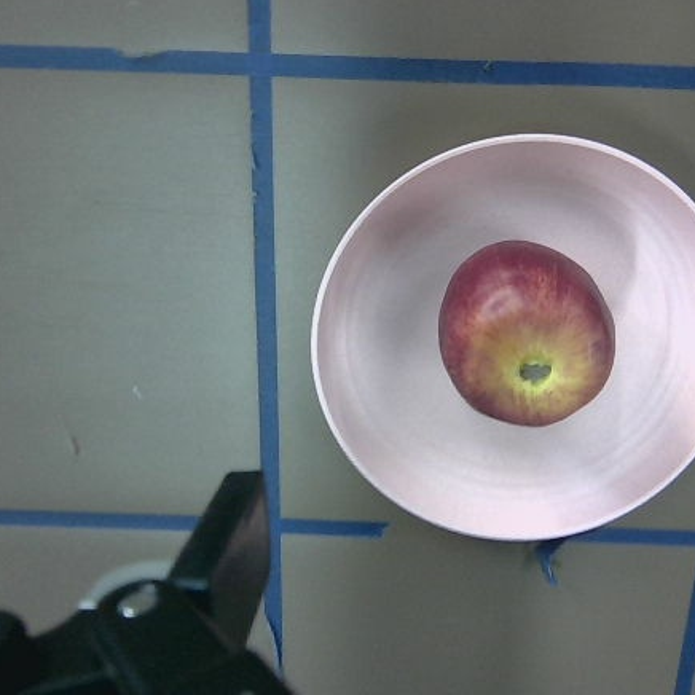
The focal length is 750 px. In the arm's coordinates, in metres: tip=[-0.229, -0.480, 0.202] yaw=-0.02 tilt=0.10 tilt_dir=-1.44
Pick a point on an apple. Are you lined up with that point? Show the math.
Apple: pixel (526, 324)
Where the gripper would land: (466, 301)
Gap right in the image ~ 0.022 m
Gap up in the image ~ -0.006 m
Image right, in the arm's axes = (cos(yaw), sin(yaw)) = (cos(-0.02), sin(-0.02)) = (1.000, -0.020)
Image up, in the arm's axes = (-sin(yaw), cos(yaw)) = (0.020, 1.000)
Move = gap right * image right + gap up * image up = 0.022 * (1.000, -0.020) + (-0.006) * (0.020, 1.000) = (0.022, -0.006) m
Goal = tip + move = (-0.229, -0.480) + (0.022, -0.006) = (-0.207, -0.486) m
Length of the move = sqrt(0.022**2 + (-0.006)**2) = 0.023 m
Lined up (within 0.02 m)? 0.023 >= 0.02, so no
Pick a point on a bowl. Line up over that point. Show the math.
Bowl: pixel (480, 475)
Where the gripper would land: (466, 301)
Gap right in the image ~ 0.007 m
Gap up in the image ~ -0.108 m
Image right, in the arm's axes = (cos(yaw), sin(yaw)) = (cos(-0.02), sin(-0.02)) = (1.000, -0.020)
Image up, in the arm's axes = (-sin(yaw), cos(yaw)) = (0.020, 1.000)
Move = gap right * image right + gap up * image up = 0.007 * (1.000, -0.020) + (-0.108) * (0.020, 1.000) = (0.005, -0.108) m
Goal = tip + move = (-0.229, -0.480) + (0.005, -0.108) = (-0.224, -0.588) m
Length of the move = sqrt(0.005**2 + (-0.108)**2) = 0.108 m
Already lined up (within 0.02 m)? 0.108 >= 0.02, so no
